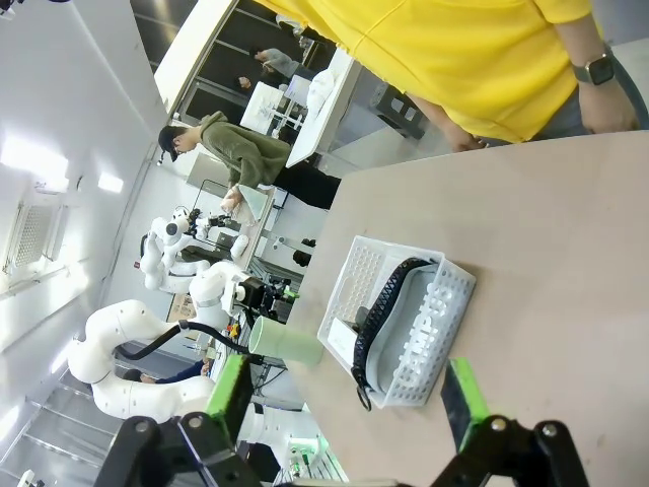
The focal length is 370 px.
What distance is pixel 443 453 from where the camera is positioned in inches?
13.96

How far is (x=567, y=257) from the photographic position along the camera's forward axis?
0.29m

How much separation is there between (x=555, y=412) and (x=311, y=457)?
0.66 meters

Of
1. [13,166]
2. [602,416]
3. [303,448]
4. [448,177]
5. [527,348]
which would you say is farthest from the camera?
[13,166]

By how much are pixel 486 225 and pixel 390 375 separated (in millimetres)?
208

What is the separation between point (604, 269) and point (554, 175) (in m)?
0.12

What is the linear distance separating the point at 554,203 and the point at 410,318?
20.0 cm

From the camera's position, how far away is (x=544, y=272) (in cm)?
31.5

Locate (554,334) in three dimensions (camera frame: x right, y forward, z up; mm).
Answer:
(218, 286, -73)

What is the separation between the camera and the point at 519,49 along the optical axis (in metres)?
0.33

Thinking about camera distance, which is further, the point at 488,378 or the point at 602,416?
the point at 488,378

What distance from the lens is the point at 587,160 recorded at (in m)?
0.29

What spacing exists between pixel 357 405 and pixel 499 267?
1.010 ft

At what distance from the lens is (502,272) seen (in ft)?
1.21

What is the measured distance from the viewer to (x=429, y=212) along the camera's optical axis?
0.53 metres

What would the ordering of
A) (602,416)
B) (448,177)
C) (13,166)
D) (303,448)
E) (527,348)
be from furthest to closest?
(13,166) → (303,448) → (448,177) → (527,348) → (602,416)

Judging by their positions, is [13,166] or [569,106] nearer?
[569,106]

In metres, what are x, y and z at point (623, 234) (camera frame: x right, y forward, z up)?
(0.265, 0.241, 0.018)

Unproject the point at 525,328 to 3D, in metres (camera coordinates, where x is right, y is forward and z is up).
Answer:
(0.205, 0.319, -0.072)

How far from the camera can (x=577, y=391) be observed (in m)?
0.24

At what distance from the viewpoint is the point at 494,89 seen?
386mm

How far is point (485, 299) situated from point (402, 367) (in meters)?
0.12

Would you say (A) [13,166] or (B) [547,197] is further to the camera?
(A) [13,166]
